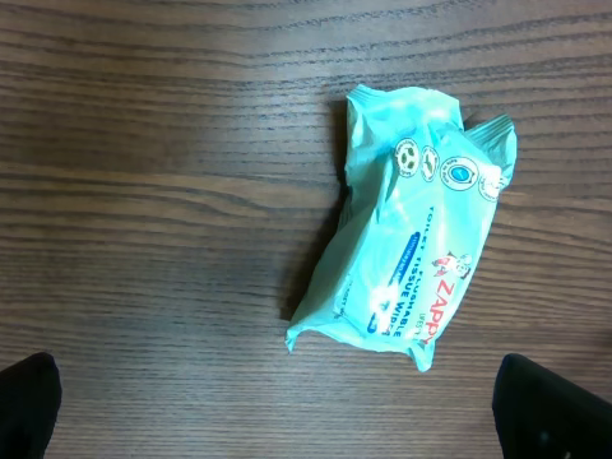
closer to camera: the spot at pixel (272, 246) or the spot at pixel (537, 286)?

spot at pixel (272, 246)

If I'm looking through this camera, how far away is the spot at pixel (292, 256), in centimetres? Leave out the unit.

20.0

distance camera the spot at pixel (175, 358)
[centimetres] Leave out the unit.

20.5

I'd like to know which is nearer the camera: the spot at pixel (412, 255) or the spot at pixel (205, 400).

spot at pixel (412, 255)

Between the spot at pixel (292, 256) and the spot at pixel (272, 246), what's the distance, in centimetres? Leave out the unit.

1.1

For this image, determine the depth of the spot at pixel (214, 292). [centimetres] Leave out the unit.

19.8

